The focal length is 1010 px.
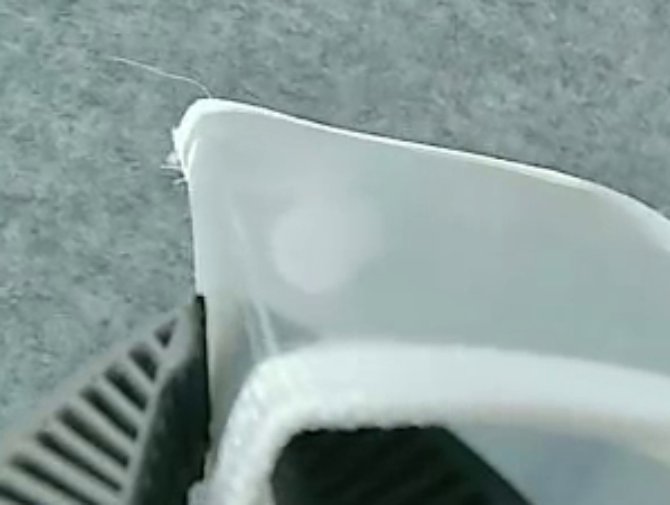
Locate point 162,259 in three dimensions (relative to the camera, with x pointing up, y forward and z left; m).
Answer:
(-0.002, 0.306, 0.052)

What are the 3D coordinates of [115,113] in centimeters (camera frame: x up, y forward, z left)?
(4.5, 32.1, 7.0)

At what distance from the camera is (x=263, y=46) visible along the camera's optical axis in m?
0.343

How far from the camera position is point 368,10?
35.9 cm

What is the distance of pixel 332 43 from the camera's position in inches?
13.74

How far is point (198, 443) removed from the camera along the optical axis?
0.125 metres

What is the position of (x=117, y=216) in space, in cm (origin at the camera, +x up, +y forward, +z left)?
(1.1, 30.8, 6.7)

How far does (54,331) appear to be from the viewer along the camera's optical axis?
11.43 inches

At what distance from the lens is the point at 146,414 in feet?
0.361

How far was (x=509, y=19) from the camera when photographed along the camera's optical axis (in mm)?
375

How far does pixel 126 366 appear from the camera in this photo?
118 mm

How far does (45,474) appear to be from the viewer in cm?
10.0
